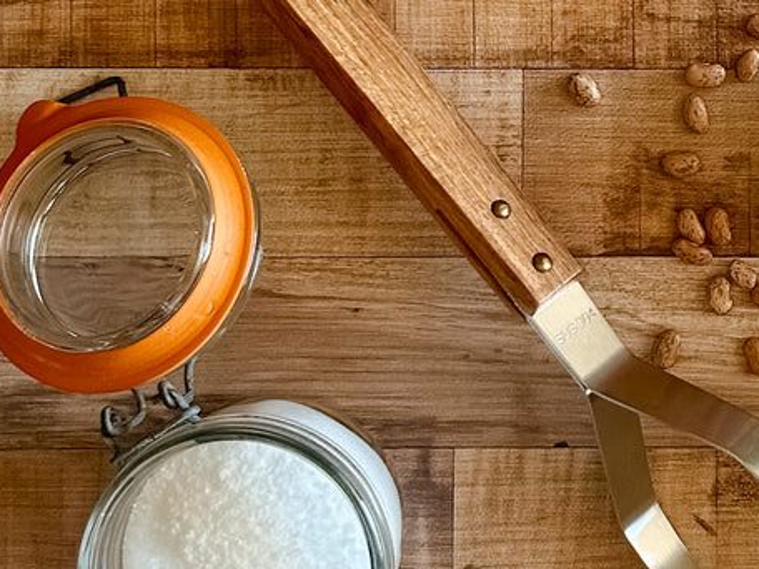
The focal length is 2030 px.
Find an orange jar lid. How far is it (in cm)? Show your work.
Position in the image: (112, 242)
Opposite edges: (45, 381), (178, 108)
Size in the image = √((178 - 45)² + (381 - 108)²) = 304 px
Actual size ≈ 8.4 cm
Distance = focal length × actual size / size in the image = 2030 × 8.4 / 304 = 56.1 cm
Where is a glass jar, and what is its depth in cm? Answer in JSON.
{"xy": [132, 323], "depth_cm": 57.6}
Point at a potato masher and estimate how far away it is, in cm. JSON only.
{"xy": [623, 385], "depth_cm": 57.3}
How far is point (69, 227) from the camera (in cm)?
57.7
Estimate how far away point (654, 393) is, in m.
0.570
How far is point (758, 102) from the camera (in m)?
0.600
